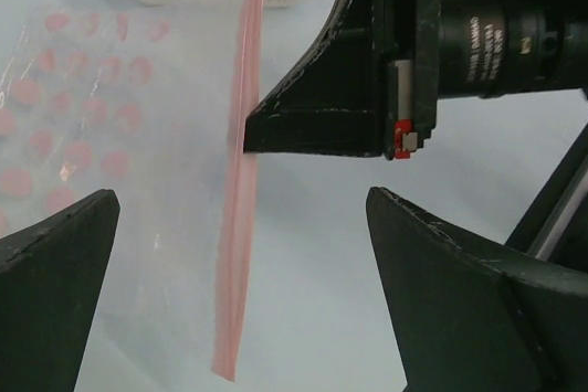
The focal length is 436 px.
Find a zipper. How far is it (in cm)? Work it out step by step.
Pixel: (240, 190)
Opposite edges: (228, 160), (256, 163)
Span in the image = √((256 - 228)² + (163 - 160)²) = 28 px
Actual span ≈ 1.7 cm
Distance from the camera = focal length · actual span / span in the image = 436 · 1.7 / 28 = 26.5 cm
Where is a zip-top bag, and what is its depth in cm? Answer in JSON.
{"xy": [65, 113], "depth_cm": 41.3}
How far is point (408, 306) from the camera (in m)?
0.114
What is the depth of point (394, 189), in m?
0.431
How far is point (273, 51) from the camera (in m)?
0.494
